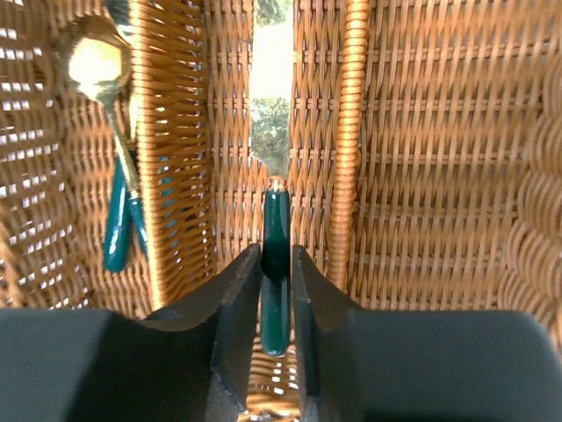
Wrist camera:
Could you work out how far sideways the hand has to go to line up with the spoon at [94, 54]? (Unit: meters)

0.103 m to the left

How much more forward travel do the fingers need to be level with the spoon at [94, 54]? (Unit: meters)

approx. 0.106 m

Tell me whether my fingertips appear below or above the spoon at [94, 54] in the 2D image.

below

